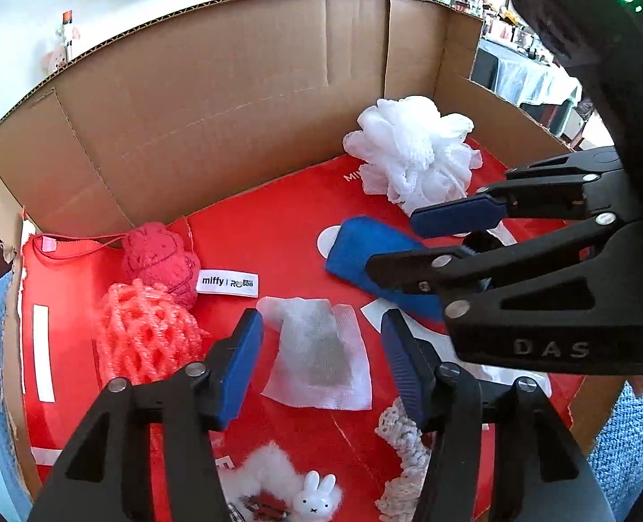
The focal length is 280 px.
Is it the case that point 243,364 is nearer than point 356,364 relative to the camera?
Yes

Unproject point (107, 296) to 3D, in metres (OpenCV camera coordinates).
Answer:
(-0.085, 0.016, 0.086)

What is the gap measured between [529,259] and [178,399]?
10.6cm

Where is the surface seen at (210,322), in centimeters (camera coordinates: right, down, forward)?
(-6.1, 3.4, 14.0)

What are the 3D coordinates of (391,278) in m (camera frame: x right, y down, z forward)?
(0.031, 0.008, 0.121)

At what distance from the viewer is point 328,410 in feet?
0.38

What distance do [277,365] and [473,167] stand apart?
0.18 m

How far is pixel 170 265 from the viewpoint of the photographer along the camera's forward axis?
13.4cm

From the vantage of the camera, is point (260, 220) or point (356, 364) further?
point (260, 220)

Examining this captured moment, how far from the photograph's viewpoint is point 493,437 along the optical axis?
10.1 cm

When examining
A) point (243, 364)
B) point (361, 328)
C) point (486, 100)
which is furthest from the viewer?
point (486, 100)

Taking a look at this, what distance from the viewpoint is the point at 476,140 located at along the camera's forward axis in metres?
0.20

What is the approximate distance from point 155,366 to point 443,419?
9.7 cm

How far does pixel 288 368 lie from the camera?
4.62 inches

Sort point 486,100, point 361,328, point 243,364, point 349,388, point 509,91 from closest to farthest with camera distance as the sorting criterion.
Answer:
point 243,364 → point 349,388 → point 361,328 → point 486,100 → point 509,91

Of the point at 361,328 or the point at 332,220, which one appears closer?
the point at 361,328

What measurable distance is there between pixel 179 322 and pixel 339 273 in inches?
3.41

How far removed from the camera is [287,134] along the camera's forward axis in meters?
0.18

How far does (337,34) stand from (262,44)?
0.05 meters

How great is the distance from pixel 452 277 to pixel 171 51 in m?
0.16

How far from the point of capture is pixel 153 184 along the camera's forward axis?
15.0 centimetres

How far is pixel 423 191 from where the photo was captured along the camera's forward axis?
159mm

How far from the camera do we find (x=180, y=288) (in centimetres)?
13.2
